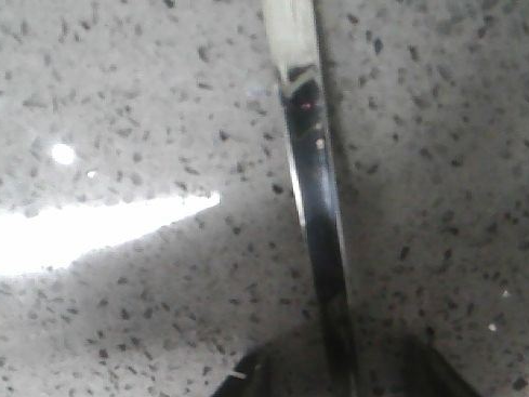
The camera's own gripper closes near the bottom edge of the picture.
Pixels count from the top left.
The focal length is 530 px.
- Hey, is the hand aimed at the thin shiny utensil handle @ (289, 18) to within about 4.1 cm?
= No.
